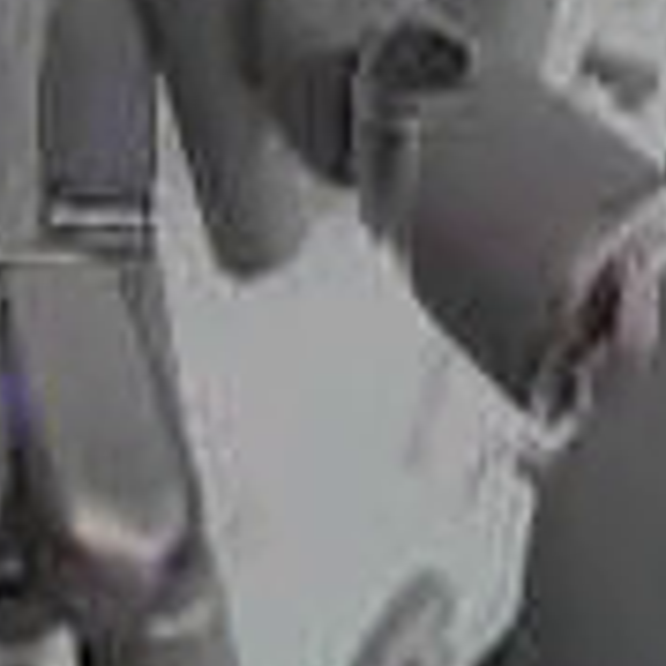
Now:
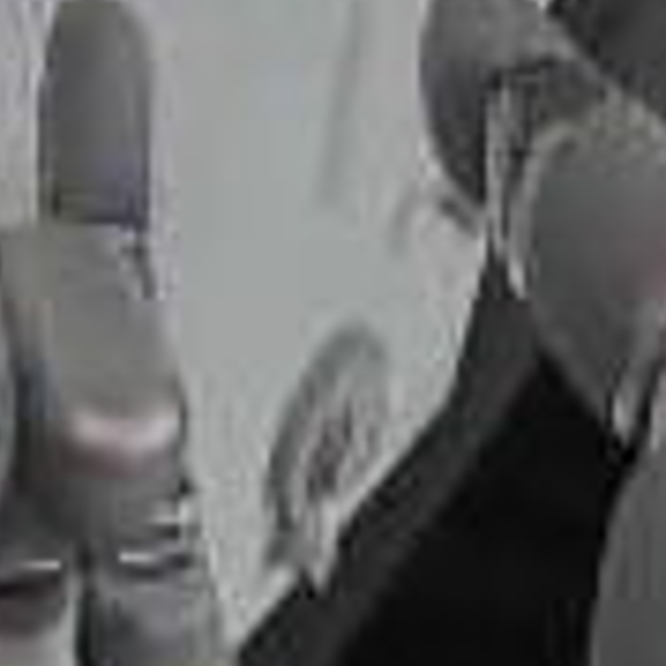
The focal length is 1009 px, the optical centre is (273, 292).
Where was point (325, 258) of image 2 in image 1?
[403, 512]
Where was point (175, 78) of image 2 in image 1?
[266, 394]
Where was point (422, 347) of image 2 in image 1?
[486, 586]
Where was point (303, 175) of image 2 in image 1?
[382, 457]
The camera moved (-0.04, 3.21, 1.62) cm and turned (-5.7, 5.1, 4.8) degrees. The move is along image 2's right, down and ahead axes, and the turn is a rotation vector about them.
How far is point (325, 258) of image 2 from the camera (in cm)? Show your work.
In image 1: (403, 512)
Lens distortion: too large to triangulate
Estimated depth ≈ 29.8 cm
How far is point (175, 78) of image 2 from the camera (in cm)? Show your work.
In image 1: (266, 394)
Lens distortion: too large to triangulate
Estimated depth ≈ 20.4 cm
